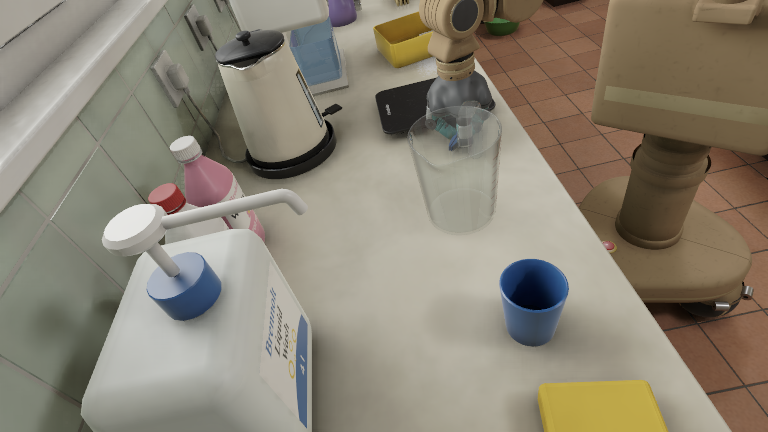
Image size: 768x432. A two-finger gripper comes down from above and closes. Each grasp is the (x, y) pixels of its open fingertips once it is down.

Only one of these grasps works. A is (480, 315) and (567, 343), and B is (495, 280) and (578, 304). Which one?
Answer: B

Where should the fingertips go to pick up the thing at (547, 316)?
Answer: [[489, 295], [577, 307]]

